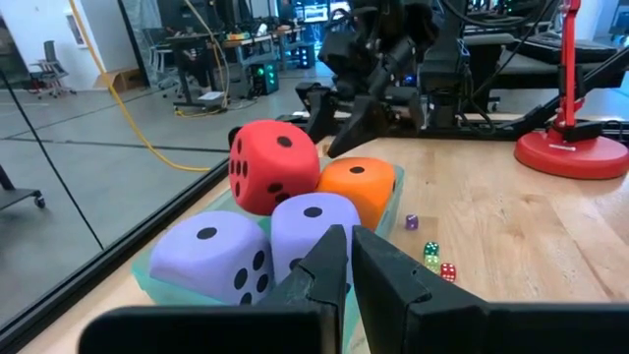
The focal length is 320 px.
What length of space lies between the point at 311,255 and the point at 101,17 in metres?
6.445

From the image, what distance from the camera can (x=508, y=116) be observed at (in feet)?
2.194

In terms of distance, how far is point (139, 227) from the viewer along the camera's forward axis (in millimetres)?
408

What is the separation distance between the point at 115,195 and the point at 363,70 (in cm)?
246.7

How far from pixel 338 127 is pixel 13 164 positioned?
3.933 meters

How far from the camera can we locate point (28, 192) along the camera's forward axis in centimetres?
229.7

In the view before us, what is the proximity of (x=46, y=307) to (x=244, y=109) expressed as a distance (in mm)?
3973

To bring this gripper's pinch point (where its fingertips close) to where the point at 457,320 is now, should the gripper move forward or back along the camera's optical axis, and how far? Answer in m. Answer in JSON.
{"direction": "back", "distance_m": 0.067}

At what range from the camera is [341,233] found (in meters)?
0.099

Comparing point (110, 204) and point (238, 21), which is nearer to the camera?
point (110, 204)

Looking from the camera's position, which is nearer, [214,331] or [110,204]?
[214,331]

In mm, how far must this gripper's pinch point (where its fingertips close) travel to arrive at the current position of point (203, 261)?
169

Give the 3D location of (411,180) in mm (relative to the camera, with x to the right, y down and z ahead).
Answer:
(144, 0, 488)

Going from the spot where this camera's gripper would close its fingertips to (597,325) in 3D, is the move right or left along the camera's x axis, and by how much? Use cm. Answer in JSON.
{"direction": "right", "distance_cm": 2.1}

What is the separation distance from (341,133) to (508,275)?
0.723 feet

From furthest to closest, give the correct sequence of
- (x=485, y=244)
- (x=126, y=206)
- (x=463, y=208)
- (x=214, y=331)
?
(x=126, y=206) → (x=463, y=208) → (x=485, y=244) → (x=214, y=331)

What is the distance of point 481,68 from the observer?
2.884 feet

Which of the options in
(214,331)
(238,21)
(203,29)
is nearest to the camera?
(214,331)

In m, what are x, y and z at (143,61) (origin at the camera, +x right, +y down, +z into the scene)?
(-2.899, -1.989, 5.287)

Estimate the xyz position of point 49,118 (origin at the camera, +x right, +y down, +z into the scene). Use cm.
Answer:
(-367.9, -85.0, 433.1)

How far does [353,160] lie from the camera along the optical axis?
0.376m

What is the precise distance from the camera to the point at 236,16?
14.805 feet

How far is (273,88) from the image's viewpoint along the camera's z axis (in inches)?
184.02

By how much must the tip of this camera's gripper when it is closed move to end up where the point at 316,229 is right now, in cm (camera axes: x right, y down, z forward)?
(-1.0, 2.2, 15.8)

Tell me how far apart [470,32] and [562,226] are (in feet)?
2.358

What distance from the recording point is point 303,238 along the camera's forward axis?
26.4cm

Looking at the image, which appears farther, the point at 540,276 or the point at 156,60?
the point at 156,60
